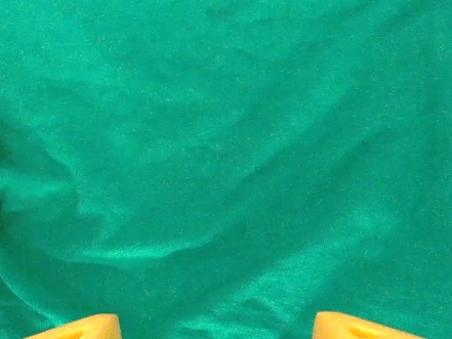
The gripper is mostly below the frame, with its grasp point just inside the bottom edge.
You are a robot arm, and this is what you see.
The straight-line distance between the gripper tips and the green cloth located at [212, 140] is 145 millimetres.
